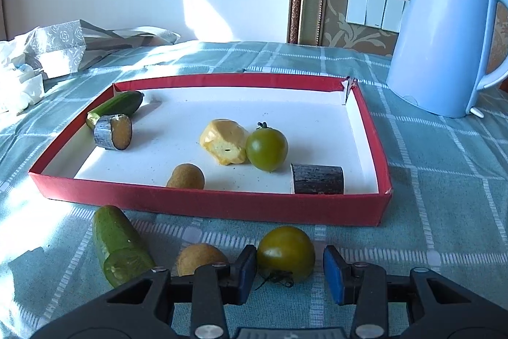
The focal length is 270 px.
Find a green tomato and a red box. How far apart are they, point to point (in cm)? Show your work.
Green tomato: at (266, 146), depth ≈ 21.4 cm
Red box: at (348, 208), depth ≈ 17.9 cm
Offset across the image ≈ 7.3 cm
Depth offset = 21.4 - 17.9 = 3.5 cm
Straight-line distance = √(offset across the image² + depth offset²) = √(7.3² + 3.5²) = 8.1 cm
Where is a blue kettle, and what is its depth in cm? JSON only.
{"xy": [443, 44], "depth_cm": 30.0}
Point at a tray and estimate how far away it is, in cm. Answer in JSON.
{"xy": [325, 128], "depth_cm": 28.3}
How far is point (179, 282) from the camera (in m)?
0.08
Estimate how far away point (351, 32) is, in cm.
56.9
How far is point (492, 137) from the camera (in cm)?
33.3
